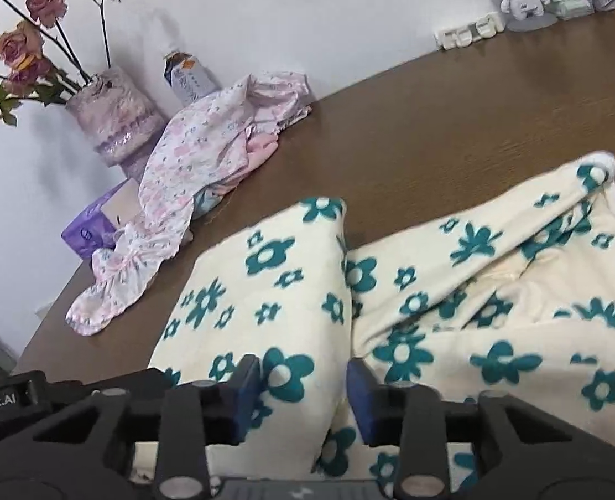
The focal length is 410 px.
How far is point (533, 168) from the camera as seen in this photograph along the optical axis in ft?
0.816

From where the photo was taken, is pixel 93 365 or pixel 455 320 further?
pixel 93 365

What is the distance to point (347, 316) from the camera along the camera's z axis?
0.651 ft

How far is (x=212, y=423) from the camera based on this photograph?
88 millimetres

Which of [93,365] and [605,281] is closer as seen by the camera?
[605,281]

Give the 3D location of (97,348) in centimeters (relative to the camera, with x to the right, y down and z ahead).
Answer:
(-21.6, 9.9, 37.8)

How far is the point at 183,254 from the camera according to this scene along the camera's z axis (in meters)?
0.432

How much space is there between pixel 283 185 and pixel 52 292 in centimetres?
105.8

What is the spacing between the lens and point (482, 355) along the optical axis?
0.154m

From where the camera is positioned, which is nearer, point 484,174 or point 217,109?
point 484,174

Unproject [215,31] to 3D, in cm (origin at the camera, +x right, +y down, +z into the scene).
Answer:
(-15.1, -36.4, 61.0)

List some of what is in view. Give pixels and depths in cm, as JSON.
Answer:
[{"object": "drink carton", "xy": [187, 77], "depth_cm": 59.5}]

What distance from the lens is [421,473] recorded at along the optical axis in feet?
0.192

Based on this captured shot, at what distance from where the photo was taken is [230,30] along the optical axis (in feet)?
1.990

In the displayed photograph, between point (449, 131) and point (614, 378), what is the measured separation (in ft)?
0.937

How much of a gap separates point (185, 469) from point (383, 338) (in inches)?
5.64

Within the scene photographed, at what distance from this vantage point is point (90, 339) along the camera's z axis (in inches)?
16.00

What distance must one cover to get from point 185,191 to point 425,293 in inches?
14.52
